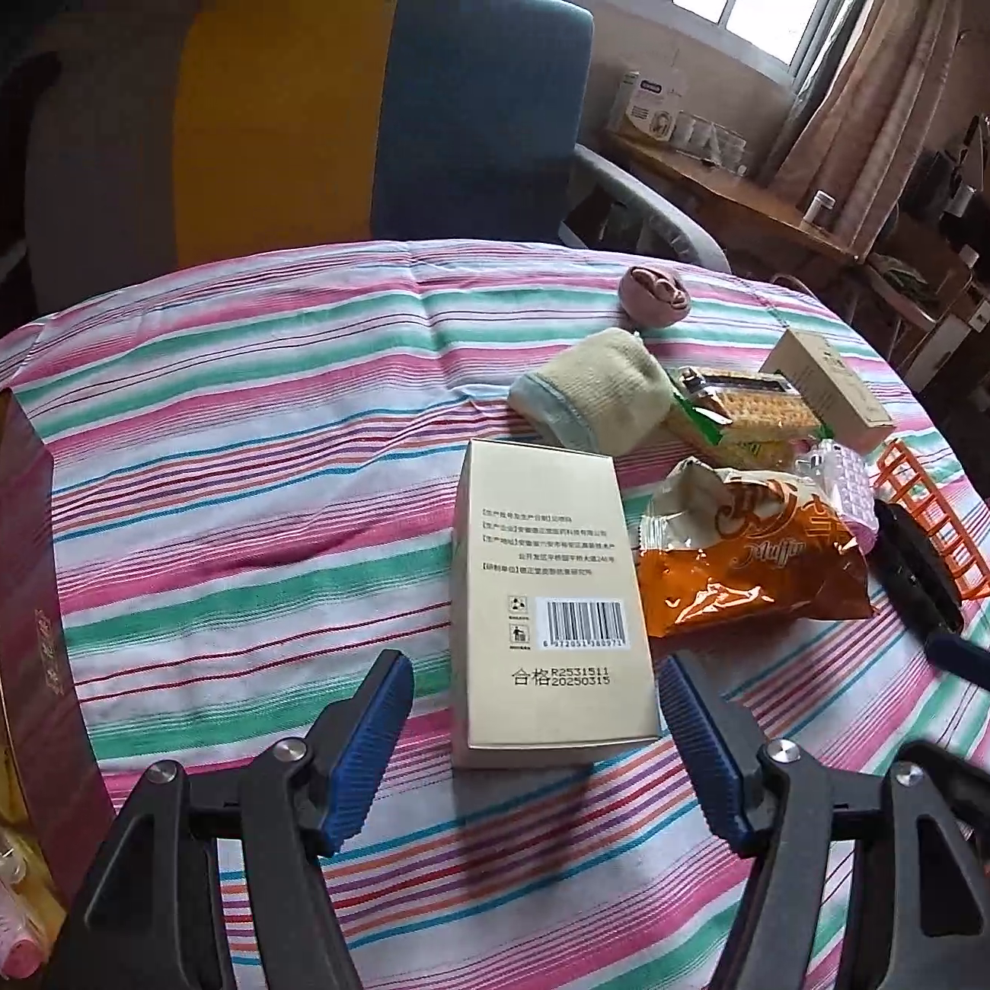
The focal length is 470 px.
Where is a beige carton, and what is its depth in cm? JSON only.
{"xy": [551, 658], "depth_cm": 11.6}
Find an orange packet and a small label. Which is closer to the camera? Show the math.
Orange packet: at (729, 544), depth ≈ 17.8 cm
Small label: at (568, 624), depth ≈ 12.2 cm
Compare the depths: 12.2 < 17.8
Answer: small label
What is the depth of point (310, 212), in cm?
60.3
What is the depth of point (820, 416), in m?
0.271
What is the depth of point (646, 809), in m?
0.141
